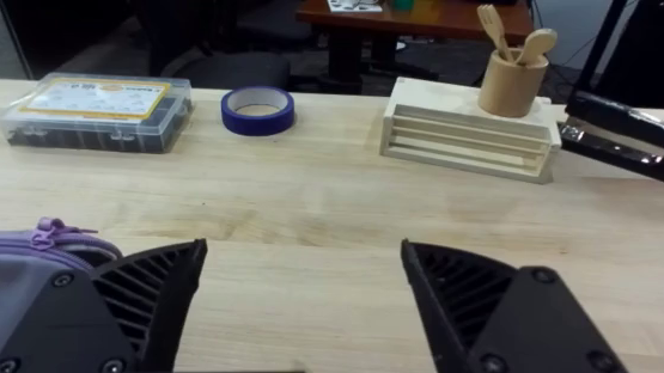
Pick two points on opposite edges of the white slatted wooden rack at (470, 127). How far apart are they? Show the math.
True size: about 18.3 cm
Edges: (383, 114), (559, 144)
Size in the image = sqrt((559 - 383)^2 + (144 - 114)^2) = 179 px
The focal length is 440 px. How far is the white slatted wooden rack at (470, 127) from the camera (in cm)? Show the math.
Distance from the camera = focal length * true size / size in the image = 440 * 18.3 / 179 = 45.0 cm
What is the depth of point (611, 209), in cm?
45.4
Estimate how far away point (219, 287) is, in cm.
36.5
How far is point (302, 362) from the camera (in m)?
0.314
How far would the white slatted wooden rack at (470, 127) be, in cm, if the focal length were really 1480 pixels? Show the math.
Distance from the camera = focal length * true size / size in the image = 1480 * 18.3 / 179 = 151.3 cm
